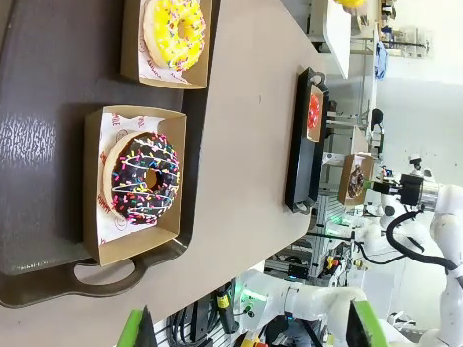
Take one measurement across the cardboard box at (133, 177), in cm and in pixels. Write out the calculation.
Real size ≈ 15.0 cm
Opposite edges: (131, 255), (135, 106)
Size in pixels = sqrt((135 - 131)^2 + (255 - 106)^2) = 149 px
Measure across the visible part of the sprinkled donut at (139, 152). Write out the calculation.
Real size ≈ 9.1 cm
Opposite edges: (141, 133), (141, 223)
Size in pixels = 223 - 133 = 90 px
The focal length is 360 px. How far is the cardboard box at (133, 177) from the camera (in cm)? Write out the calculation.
Distance from the camera = focal length * real size / size in pixels = 360 * 15.0 / 149 = 36.2 cm
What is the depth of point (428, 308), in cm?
387.9
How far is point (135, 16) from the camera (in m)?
0.30
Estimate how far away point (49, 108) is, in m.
0.27
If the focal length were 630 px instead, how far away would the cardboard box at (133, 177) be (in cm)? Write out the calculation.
Distance from the camera = focal length * real size / size in pixels = 630 * 15.0 / 149 = 63.4 cm
